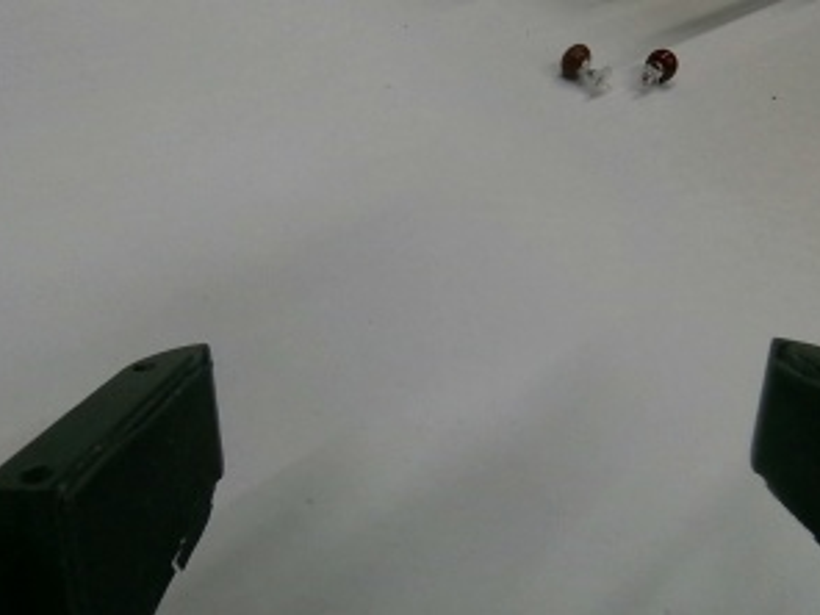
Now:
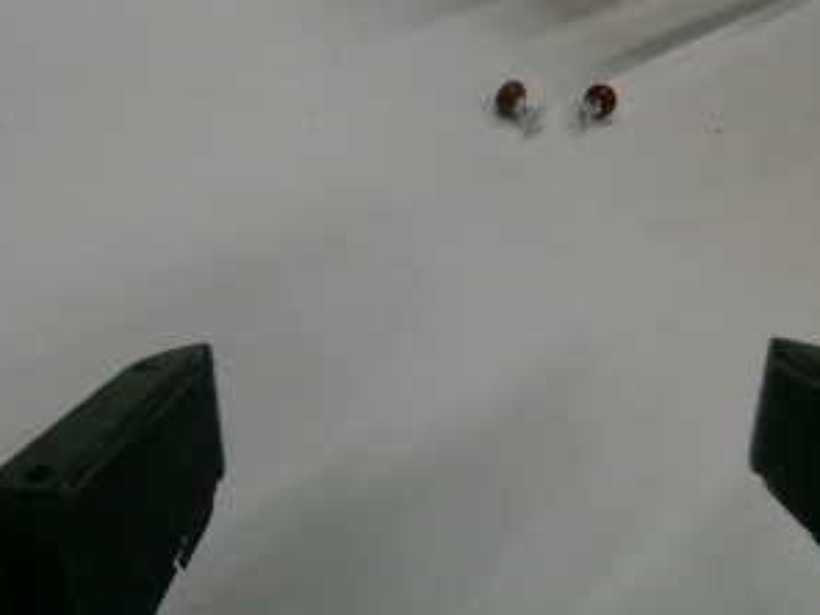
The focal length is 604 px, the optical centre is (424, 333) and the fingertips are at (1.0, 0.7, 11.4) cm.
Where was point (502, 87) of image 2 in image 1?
[568, 50]
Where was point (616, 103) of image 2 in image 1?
[677, 68]
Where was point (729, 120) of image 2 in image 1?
[786, 86]
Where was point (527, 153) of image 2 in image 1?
[590, 116]
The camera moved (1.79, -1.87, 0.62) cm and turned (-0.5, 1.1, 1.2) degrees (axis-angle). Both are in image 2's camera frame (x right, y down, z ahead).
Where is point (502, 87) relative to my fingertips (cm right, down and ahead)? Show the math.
Match in image 1: (568, 50)
Lens distortion: small
With the camera's turn undone = (568, 50) rotated by (0.5, -1.1, -1.2) degrees = (550, 42)
Disparity in x = 550 - 502 = 48 px
Pixels from centre = 550 - 424 = 126 px
Depth = (focal length * move right - pixels from centre * move ahead) / disparity = (604 * 1.79 - 126 * 0.62) / 48 = (1081.16 - 78.12) / 48 = 1003.04 / 48 = 20.9 cm
Right of the camera = (x - centre x) * depth / focal length = (502 - 424) * 20.9 / 604 = 2.7 cm
Down from the camera = (y - centre y) * depth / focal length = (87 - 333) * 20.9 / 604 = -8.5 cm
From the fingertips = (right, down, depth) - fingertips = (2.7, -8.5, 20.9) - (1.0, 0.7, 11.4) = (1.7, -9.2, 9.5) cm
Between the fingers? no
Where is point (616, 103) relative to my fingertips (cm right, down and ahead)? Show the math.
Match in image 1: (677, 68)
Lens distortion: small
With the camera's turn undone = (677, 68) rotated by (0.5, -1.1, -1.2) degrees = (659, 59)
Disparity in y = 59 - 103 = -44 px
Pixels from centre = 59 - 333 = -274 px
Depth = (focal length * move down - pixels from centre * move ahead) / disparity = (604 * (-1.87) - (-274) * 0.62) / (-44) = (-1129.48 - (-169.88)) / (-44) = -959.6 / (-44) = 21.8 cm
Right of the camera = (x - centre x) * depth / focal length = (616 - 424) * 21.8 / 604 = 6.9 cm
Down from the camera = (y - centre y) * depth / focal length = (103 - 333) * 21.8 / 604 = -8.3 cm
From the fingertips = (right, down, depth) - fingertips = (6.9, -8.3, 21.8) - (1.0, 0.7, 11.4) = (5.9, -9.0, 10.4) cm
Between the fingers? no
